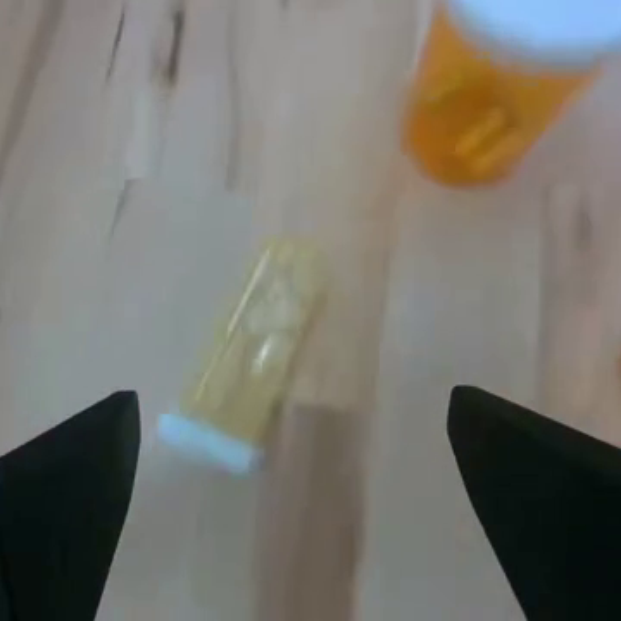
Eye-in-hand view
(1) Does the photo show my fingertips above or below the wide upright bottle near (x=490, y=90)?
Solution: In the photo, the fingertips are below the wide upright bottle near (x=490, y=90).
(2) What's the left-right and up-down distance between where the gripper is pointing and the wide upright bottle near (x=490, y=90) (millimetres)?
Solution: Move 48 mm right and 61 mm up.
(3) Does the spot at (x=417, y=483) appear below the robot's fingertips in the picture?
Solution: Yes.
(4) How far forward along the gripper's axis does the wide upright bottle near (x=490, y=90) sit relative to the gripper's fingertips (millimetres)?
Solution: Still 43 mm.
